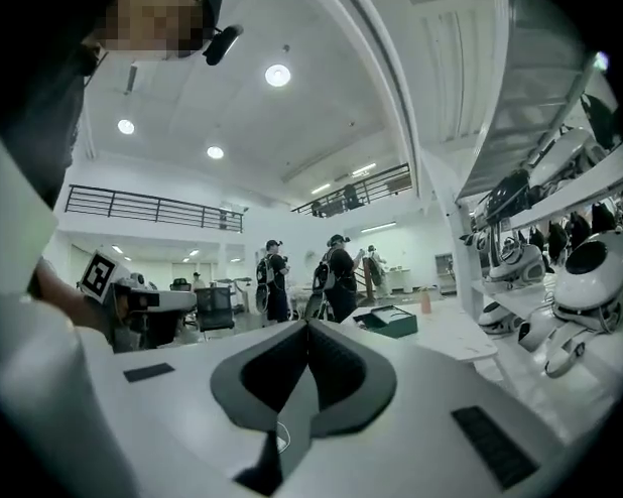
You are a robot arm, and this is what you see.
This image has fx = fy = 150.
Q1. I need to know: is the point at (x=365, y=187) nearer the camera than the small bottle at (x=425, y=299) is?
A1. nope

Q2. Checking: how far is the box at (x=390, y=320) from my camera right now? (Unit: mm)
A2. The box at (x=390, y=320) sits about 648 mm away.

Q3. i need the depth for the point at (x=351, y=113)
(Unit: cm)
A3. Around 375.5 cm.

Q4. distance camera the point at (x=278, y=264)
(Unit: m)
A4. I'd estimate 2.166 m.

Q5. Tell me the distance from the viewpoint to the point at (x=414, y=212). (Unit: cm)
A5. Roughly 423.6 cm from the viewpoint.

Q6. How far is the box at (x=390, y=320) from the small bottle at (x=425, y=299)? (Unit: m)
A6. My estimate is 0.286 m.

